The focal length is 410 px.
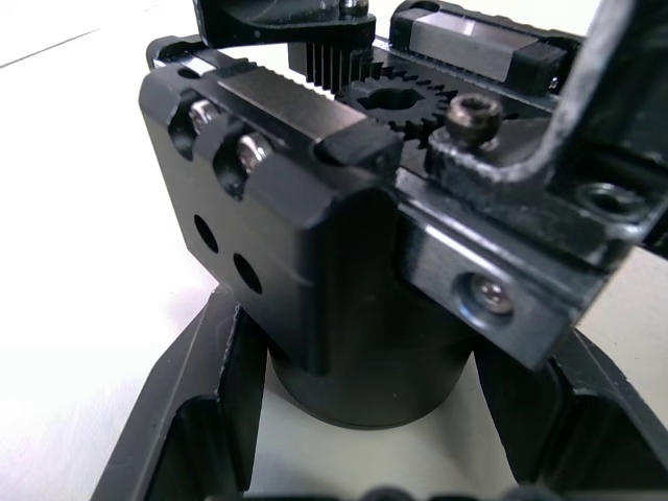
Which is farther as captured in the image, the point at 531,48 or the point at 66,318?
the point at 66,318

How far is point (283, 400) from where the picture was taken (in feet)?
0.29

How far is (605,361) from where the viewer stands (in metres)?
0.06

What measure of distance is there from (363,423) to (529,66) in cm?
6.9

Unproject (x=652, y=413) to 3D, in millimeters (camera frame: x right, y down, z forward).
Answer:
(44, 23, 56)

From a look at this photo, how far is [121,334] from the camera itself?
99 mm

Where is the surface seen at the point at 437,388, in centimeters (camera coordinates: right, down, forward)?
(2.0, 2.7, 7.7)

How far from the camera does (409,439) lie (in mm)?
85

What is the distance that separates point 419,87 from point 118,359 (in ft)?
0.28

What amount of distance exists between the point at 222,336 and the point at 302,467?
0.04 metres

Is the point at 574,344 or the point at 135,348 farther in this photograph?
the point at 135,348

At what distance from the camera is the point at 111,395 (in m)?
0.09

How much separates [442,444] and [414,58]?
2.94 inches

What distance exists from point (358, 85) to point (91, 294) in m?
0.09

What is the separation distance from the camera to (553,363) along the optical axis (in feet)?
0.20

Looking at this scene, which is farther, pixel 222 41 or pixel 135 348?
pixel 135 348

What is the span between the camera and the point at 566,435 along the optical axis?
61 mm

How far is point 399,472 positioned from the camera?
3.20 inches

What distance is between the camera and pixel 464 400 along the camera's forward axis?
91 millimetres

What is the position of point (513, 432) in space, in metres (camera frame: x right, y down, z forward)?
(0.031, 0.032, 0.071)

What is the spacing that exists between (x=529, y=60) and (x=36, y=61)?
0.796 ft
